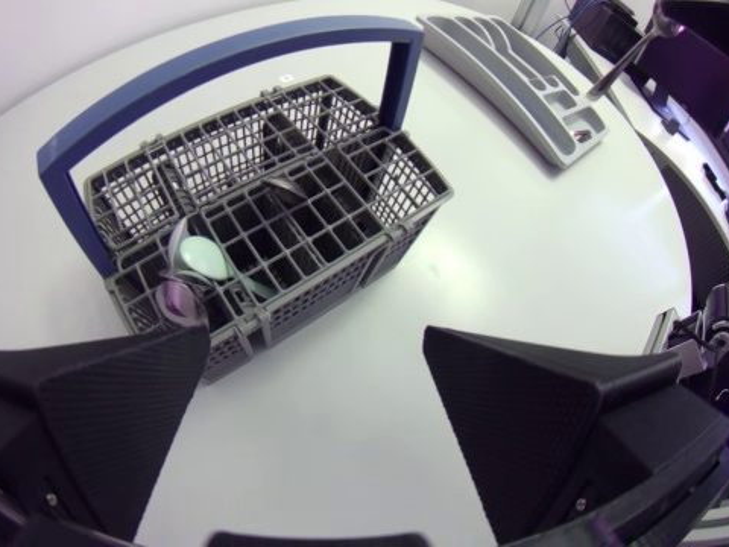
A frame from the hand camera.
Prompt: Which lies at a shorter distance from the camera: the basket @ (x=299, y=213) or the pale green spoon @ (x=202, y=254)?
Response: the pale green spoon

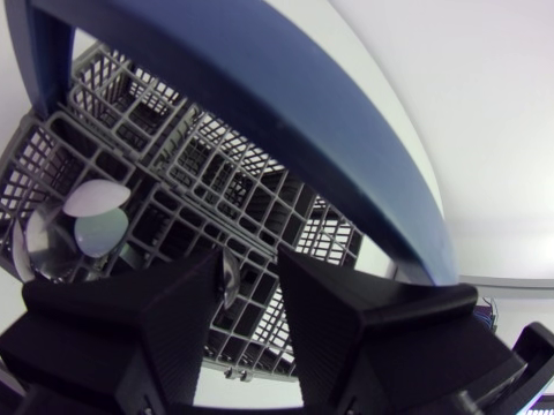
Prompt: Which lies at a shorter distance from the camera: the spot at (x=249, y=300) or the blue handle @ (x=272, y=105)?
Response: the blue handle @ (x=272, y=105)

